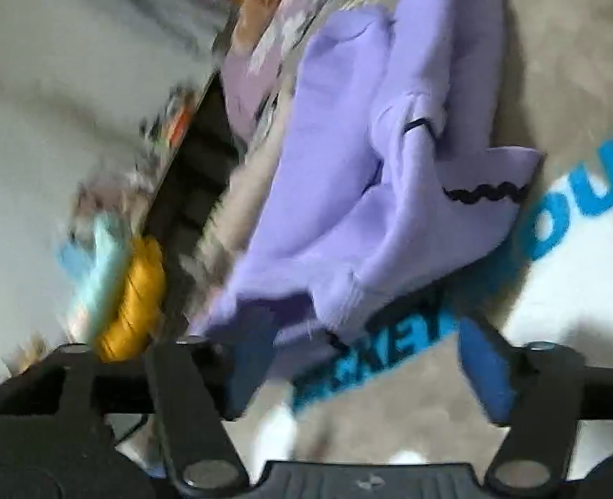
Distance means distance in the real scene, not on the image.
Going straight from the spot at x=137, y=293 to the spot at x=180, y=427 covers 72.7cm.
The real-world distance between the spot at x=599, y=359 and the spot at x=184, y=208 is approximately 245.9cm.
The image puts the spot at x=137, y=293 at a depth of 75.9cm.
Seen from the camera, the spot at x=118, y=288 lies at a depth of 76.0cm.
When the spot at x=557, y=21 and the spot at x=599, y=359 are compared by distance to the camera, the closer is the spot at x=599, y=359.
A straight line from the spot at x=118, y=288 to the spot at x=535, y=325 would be 68.6cm long.
